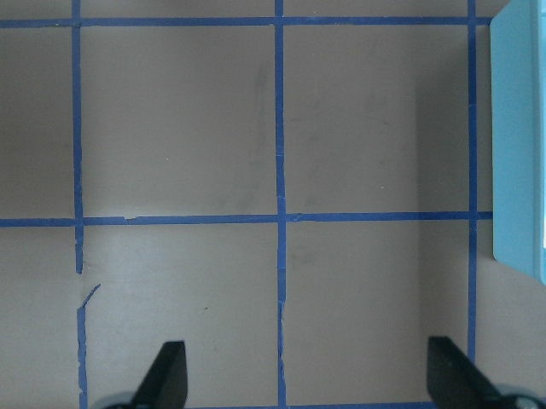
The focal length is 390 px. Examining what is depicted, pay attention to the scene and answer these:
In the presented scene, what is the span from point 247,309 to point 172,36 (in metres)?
0.35

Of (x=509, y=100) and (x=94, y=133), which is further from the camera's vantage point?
(x=94, y=133)

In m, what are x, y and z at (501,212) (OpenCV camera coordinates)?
(0.268, 0.013, 0.474)

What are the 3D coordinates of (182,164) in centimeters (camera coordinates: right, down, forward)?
(-11.6, -4.6, 48.1)

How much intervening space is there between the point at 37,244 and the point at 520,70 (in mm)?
589

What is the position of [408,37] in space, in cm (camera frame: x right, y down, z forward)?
(15.9, -20.1, 48.3)

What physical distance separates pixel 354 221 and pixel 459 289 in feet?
0.52

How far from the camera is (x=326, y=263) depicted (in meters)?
0.49

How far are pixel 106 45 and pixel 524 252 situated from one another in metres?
0.53

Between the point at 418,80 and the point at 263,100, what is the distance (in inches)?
7.59

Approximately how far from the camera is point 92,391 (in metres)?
0.49

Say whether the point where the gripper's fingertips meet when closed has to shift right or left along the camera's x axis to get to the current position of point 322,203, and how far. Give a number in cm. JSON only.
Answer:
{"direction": "right", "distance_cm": 4.3}

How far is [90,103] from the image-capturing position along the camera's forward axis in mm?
475

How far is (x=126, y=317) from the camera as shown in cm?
48.6

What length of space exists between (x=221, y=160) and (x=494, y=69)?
1.149 feet

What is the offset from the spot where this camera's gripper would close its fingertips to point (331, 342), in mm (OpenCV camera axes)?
(56, 117, 334)

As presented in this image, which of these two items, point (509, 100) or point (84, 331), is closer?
point (509, 100)

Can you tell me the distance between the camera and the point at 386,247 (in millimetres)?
492

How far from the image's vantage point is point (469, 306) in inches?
19.57

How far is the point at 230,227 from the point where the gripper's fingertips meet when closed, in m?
0.33

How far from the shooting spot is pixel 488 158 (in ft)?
1.61

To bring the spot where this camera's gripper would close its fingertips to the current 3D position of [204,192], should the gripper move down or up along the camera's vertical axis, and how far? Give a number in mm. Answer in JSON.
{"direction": "up", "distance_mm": 71}

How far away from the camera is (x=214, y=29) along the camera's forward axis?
476 mm

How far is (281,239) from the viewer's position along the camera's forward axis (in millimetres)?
488
